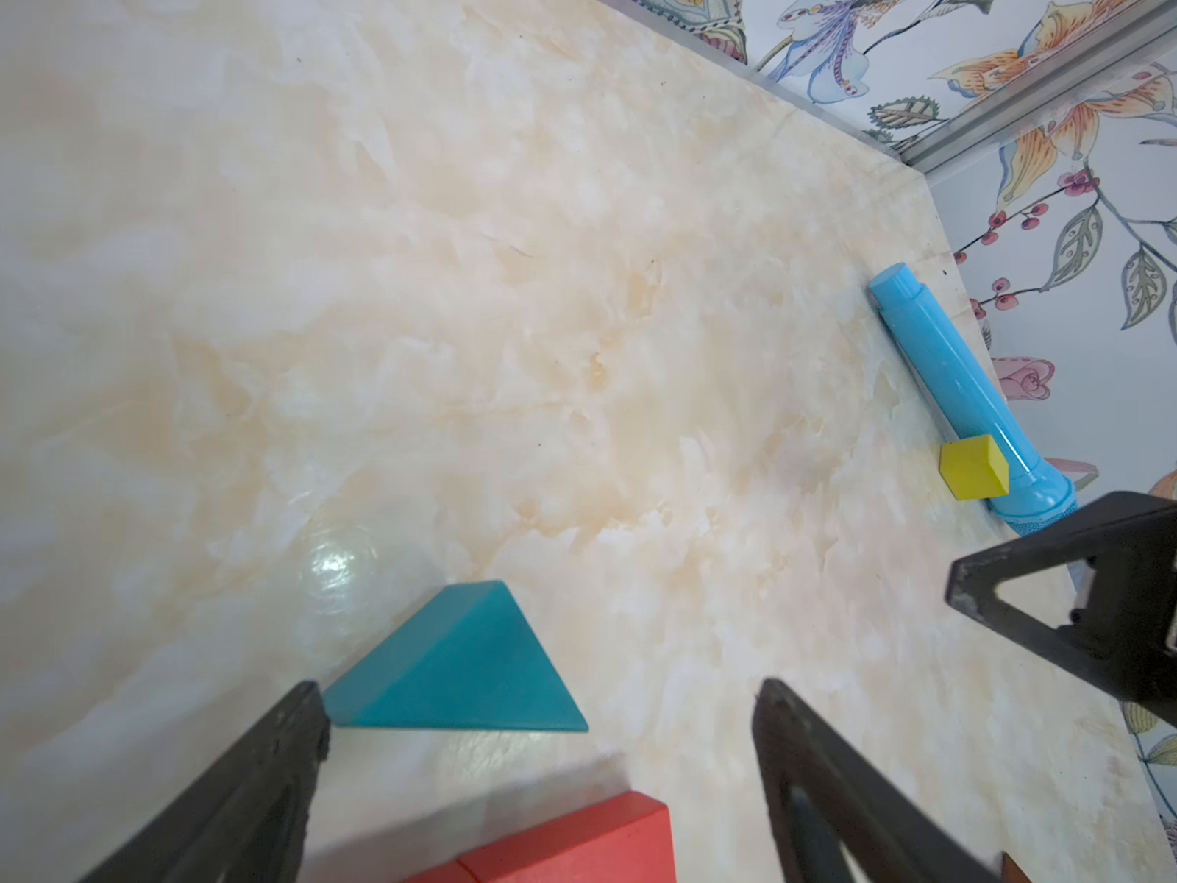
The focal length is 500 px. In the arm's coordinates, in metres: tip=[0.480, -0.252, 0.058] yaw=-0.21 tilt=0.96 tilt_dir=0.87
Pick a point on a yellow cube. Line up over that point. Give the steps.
Yellow cube: pixel (972, 466)
Spot straight below the gripper: (447, 685)
Offset right in the picture ≈ 0.376 m
Offset up in the picture ≈ 0.107 m
Picture right, in the arm's axes = (cos(yaw), sin(yaw)) = (cos(-0.21), sin(-0.21)) = (0.978, -0.208)
Picture up, in the arm's axes = (-sin(yaw), cos(yaw)) = (0.208, 0.978)
Move = offset right · picture right + offset up · picture up = 0.376 · (0.978, -0.208) + 0.107 · (0.208, 0.978) = (0.390, 0.026) m
Goal = tip + move = (0.480, -0.252) + (0.390, 0.026) = (0.870, -0.226) m
Length of the move = √(0.390² + 0.026²) = 0.391 m
Already lined up (within 0.02 m)? 0.391 ≥ 0.02, so no
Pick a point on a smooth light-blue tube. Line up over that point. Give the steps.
Smooth light-blue tube: pixel (953, 381)
Spot straight below the gripper: (447, 685)
Offset right in the picture ≈ 0.364 m
Offset up in the picture ≈ 0.162 m
Picture right, in the arm's axes = (cos(yaw), sin(yaw)) = (cos(-0.21), sin(-0.21)) = (0.978, -0.208)
Picture up, in the arm's axes = (-sin(yaw), cos(yaw)) = (0.208, 0.978)
Move = offset right · picture right + offset up · picture up = 0.364 · (0.978, -0.208) + 0.162 · (0.208, 0.978) = (0.390, 0.083) m
Goal = tip + move = (0.480, -0.252) + (0.390, 0.083) = (0.870, -0.169) m
Length of the move = √(0.390² + 0.083²) = 0.399 m
Already lined up (within 0.02 m)? 0.399 ≥ 0.02, so no
